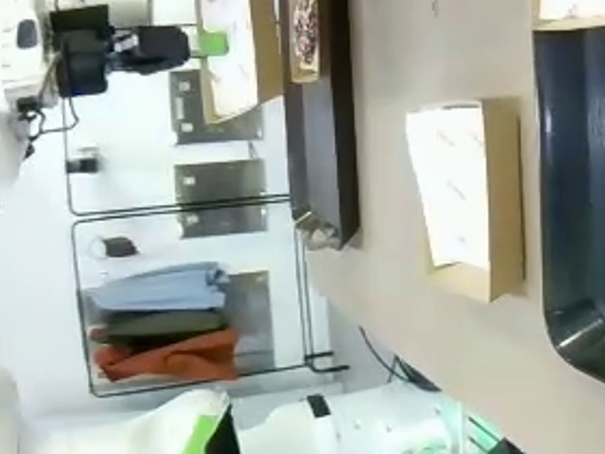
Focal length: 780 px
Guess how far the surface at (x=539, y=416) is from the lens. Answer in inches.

21 in

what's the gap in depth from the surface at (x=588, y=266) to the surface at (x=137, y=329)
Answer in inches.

156 in

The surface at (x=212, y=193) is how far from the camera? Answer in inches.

173 in

